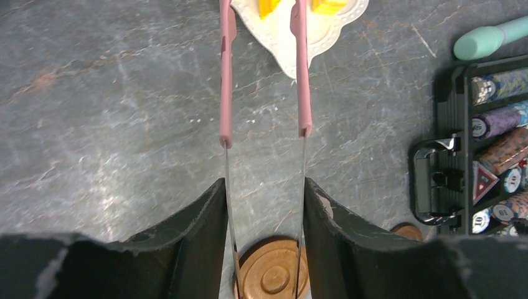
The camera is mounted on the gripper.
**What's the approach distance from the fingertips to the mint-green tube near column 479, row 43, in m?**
0.273 m

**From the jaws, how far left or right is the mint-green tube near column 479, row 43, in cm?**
right 30.1 cm

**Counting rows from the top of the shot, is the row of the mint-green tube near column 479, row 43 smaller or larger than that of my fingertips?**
smaller

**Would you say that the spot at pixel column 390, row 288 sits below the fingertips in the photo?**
yes

